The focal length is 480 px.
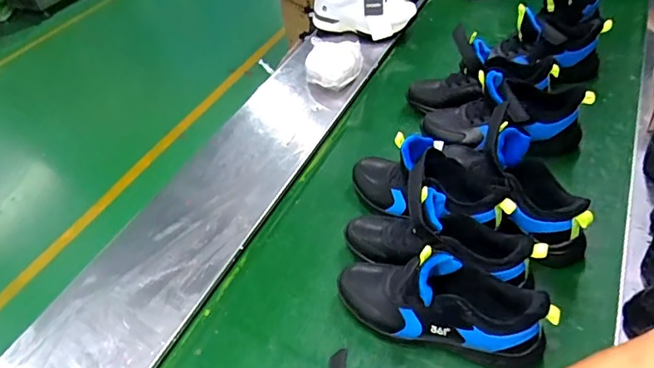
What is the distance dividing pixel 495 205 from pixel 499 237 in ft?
0.226

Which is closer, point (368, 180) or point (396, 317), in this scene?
point (396, 317)

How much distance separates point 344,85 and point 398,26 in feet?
0.901

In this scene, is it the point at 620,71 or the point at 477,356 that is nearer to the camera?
the point at 477,356

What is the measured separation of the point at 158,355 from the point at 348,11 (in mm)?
1042

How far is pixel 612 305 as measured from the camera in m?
0.711

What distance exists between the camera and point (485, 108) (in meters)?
0.965

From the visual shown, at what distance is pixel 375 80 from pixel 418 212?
26.94 inches

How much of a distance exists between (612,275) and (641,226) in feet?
0.336

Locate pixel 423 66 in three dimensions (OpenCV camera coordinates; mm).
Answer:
(279, -340, 1418)

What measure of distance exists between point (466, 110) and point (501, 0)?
667 mm

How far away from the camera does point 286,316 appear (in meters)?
0.774

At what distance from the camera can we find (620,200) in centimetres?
84.2

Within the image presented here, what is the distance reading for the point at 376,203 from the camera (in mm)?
893

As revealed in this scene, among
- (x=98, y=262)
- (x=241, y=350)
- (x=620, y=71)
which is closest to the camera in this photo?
(x=241, y=350)

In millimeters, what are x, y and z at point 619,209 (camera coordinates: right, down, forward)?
(493, 44, 833)

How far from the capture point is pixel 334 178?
3.300 ft

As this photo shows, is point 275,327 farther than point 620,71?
No

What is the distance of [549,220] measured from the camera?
2.437 feet

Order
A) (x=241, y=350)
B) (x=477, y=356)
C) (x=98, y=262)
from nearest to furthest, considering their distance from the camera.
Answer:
(x=477, y=356), (x=241, y=350), (x=98, y=262)

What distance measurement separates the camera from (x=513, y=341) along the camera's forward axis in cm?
62.5

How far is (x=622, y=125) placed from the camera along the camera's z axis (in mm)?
982

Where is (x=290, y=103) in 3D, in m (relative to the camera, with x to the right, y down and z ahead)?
(-0.099, -0.212, 1.270)
